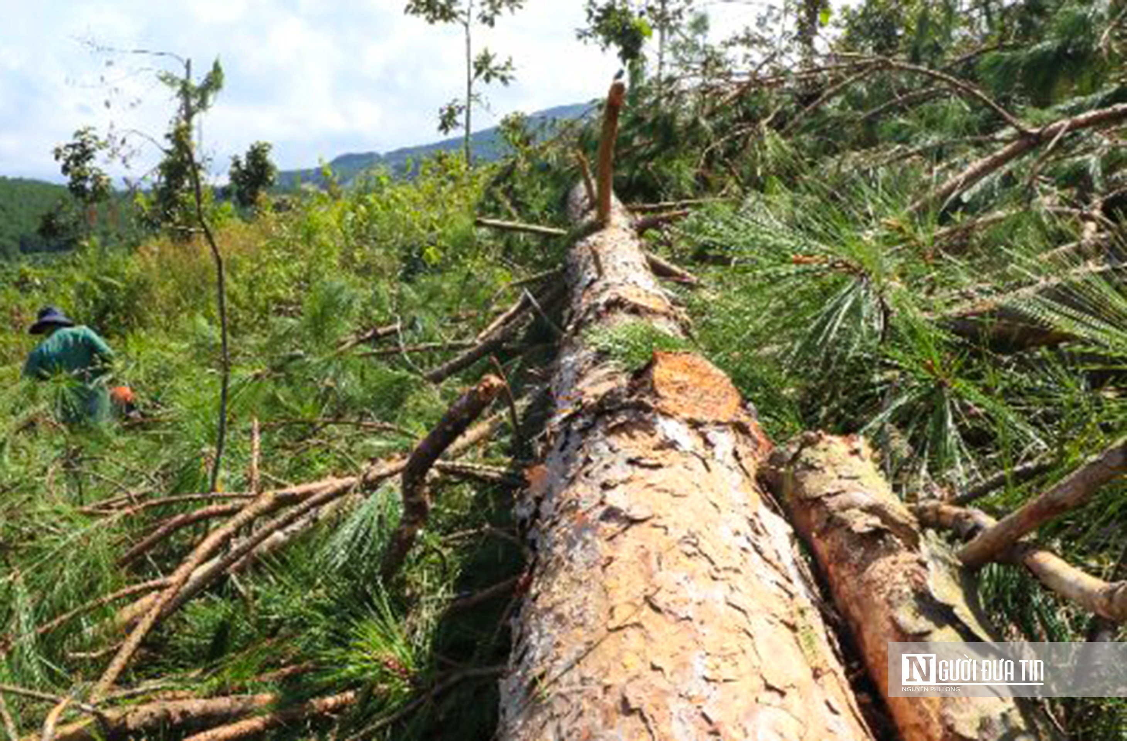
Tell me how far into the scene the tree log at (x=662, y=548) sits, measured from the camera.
269.0cm
